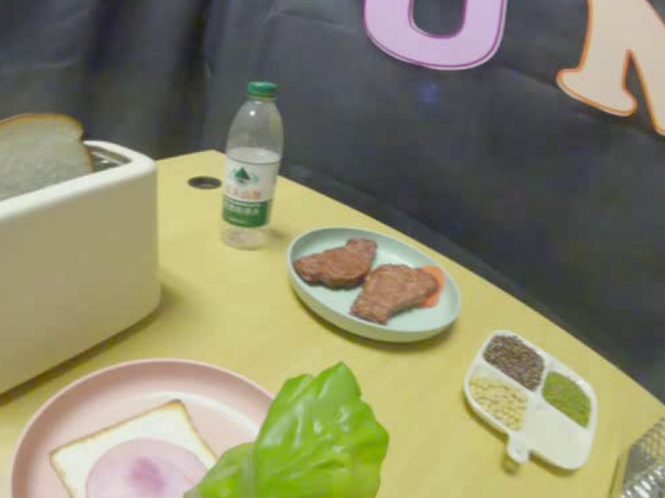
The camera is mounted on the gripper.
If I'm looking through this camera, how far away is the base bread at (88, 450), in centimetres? 21.1 centimetres.
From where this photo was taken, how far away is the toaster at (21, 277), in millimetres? 237 millimetres.
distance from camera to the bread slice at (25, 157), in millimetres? 245 millimetres.
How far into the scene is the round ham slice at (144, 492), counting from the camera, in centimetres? 19.9 centimetres.
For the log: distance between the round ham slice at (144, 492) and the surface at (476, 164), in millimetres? 664 millimetres.
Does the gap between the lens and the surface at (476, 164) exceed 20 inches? Yes.
